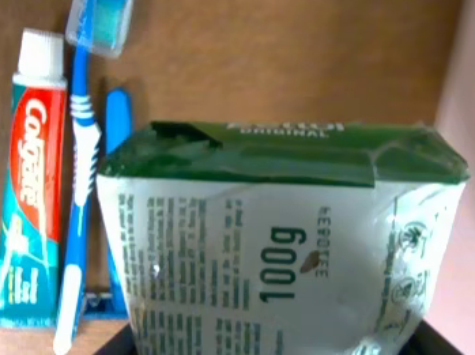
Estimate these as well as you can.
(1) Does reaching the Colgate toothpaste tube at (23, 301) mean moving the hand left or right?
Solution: Left.
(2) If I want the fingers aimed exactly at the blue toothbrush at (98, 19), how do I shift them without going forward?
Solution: 80 mm left and 46 mm up.
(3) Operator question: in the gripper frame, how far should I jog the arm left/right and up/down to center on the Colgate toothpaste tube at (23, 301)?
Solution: 124 mm left and 79 mm down.
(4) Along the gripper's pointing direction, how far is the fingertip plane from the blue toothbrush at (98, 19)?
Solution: 133 mm.
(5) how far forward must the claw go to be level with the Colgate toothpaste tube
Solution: 91 mm.
